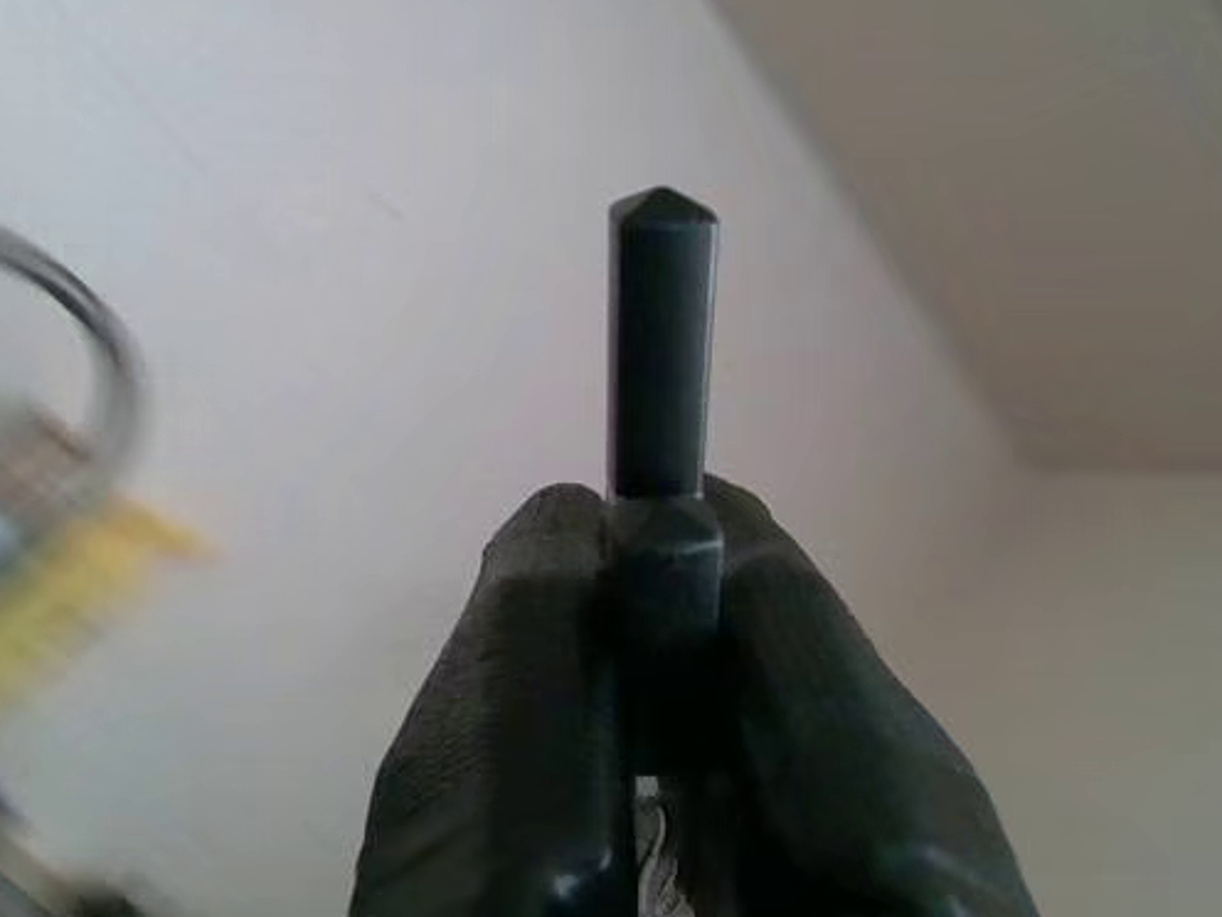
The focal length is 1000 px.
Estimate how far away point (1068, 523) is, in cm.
83.3
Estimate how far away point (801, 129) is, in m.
0.829
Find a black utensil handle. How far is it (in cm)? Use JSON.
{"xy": [661, 341], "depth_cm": 7.6}
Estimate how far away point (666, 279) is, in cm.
7.5
